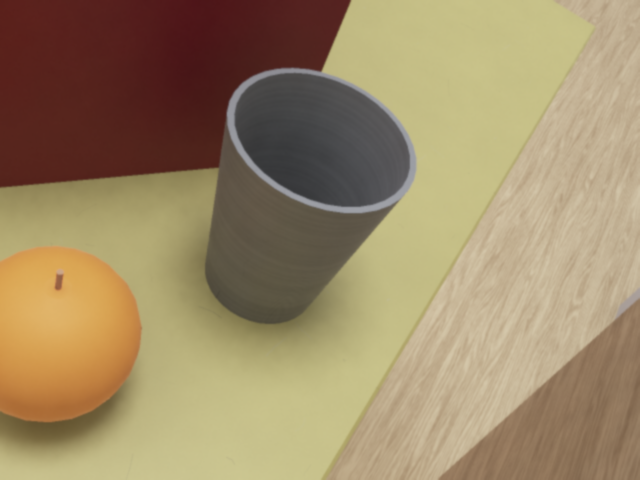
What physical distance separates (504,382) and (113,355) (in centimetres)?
120.8

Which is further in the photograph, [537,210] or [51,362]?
[537,210]

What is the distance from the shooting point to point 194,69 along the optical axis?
37.5cm

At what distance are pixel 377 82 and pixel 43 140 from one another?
251 mm

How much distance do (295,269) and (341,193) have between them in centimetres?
6.1

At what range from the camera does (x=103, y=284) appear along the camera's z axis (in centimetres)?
30.0

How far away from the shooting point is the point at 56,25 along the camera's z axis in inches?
12.75

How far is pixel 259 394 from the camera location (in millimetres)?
362

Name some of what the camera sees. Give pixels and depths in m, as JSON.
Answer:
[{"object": "cup", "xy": [313, 160], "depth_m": 0.386}]

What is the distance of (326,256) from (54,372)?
120mm

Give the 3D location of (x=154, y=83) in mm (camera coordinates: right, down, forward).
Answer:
(-79, -75, 372)

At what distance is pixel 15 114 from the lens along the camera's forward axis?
353 millimetres

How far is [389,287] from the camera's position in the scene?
1.409 ft

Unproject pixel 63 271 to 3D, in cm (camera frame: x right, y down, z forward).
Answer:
(-9.3, 1.1, 28.2)

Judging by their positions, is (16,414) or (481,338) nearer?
(16,414)

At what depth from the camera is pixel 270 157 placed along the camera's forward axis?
383 mm

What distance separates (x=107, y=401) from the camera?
336 millimetres

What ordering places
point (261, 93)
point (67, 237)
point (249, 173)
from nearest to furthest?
1. point (249, 173)
2. point (261, 93)
3. point (67, 237)
